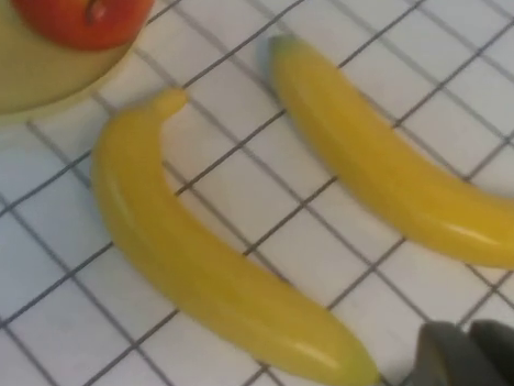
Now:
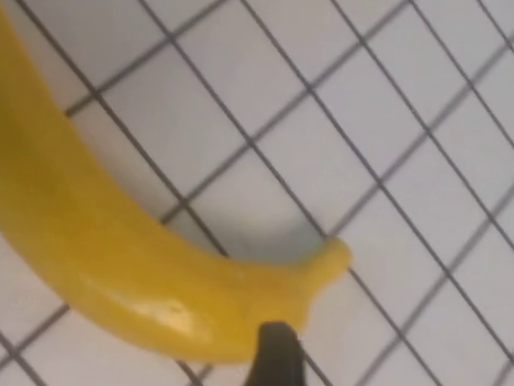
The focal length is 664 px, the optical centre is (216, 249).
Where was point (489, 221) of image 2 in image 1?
out of view
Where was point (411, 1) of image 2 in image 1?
out of view
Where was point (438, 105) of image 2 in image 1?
out of view
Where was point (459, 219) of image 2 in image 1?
out of view
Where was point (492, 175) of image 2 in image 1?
out of view
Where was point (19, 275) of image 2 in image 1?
[369, 225]
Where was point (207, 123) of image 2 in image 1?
[473, 132]
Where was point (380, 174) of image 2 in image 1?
out of view
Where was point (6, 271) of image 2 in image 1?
[361, 223]
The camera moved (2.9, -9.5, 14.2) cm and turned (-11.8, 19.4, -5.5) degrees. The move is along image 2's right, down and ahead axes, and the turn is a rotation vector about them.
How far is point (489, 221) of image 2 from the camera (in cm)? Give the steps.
In image 1: out of view, so can't triangulate
Estimated depth: about 31.8 cm
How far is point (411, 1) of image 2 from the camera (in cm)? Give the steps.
In image 1: out of view, so can't triangulate
Estimated depth: about 32.8 cm
